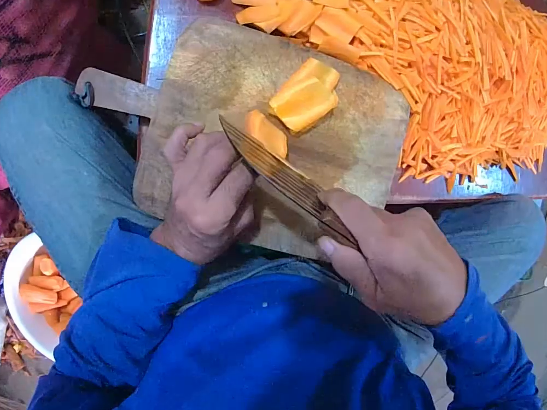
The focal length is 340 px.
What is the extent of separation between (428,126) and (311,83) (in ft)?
0.596

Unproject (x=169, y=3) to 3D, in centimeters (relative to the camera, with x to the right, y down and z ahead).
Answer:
(-12.8, -24.6, 34.6)

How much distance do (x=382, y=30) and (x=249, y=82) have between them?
0.604 feet

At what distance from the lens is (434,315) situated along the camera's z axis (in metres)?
0.240

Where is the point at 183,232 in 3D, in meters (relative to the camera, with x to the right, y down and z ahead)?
(-0.082, 0.026, 0.299)

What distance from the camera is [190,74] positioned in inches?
13.31

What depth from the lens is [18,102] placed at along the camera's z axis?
10.55 inches

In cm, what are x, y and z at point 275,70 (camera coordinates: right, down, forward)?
(0.3, -15.0, 35.6)

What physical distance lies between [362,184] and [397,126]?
0.087 m

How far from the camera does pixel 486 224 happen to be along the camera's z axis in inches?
17.67

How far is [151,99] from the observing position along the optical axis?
339mm

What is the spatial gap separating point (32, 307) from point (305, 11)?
0.868 meters

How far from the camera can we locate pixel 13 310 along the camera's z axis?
612mm

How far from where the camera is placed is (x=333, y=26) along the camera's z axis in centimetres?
35.8

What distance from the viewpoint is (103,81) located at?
0.330m

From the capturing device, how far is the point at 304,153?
37.8 centimetres
